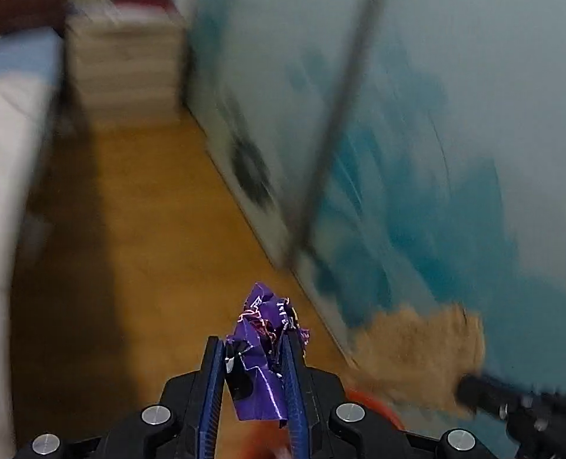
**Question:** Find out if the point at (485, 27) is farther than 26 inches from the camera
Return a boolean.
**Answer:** false

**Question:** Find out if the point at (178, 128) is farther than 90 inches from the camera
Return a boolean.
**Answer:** false

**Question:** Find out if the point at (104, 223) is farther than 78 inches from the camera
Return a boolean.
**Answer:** false

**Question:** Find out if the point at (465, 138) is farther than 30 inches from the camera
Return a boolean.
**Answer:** false

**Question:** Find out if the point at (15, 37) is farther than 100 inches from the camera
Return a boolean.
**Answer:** false

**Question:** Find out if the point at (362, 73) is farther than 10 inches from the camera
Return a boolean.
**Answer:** true

